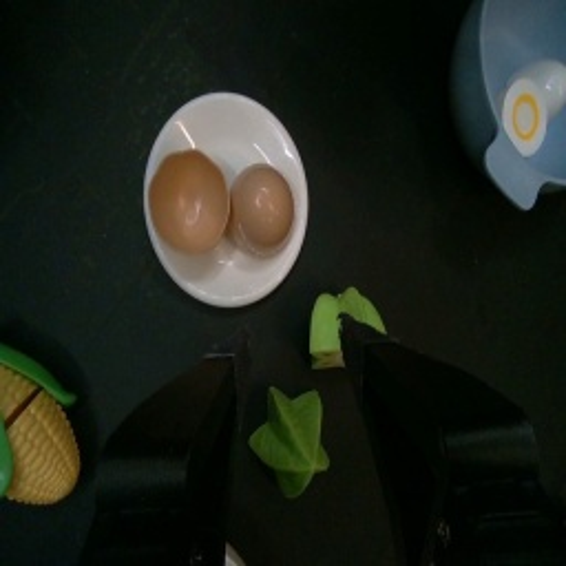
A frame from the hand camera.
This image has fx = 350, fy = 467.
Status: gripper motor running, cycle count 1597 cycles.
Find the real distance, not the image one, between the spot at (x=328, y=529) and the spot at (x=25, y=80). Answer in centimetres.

approx 26.6cm

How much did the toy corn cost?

Can't tell from the photo.

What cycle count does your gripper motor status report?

The status reports a count of 1597 cycles.

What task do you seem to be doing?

Picking up a green toy vegetable piece.

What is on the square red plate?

The plate is round and white, with brown egg-like objects on it.

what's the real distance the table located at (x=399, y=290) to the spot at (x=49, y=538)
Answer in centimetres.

23.1cm

